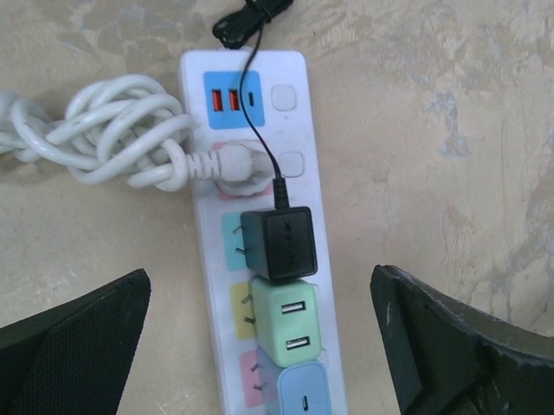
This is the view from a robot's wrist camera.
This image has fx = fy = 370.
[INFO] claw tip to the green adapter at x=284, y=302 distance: 4 cm.
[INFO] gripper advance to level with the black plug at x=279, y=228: 4 cm.
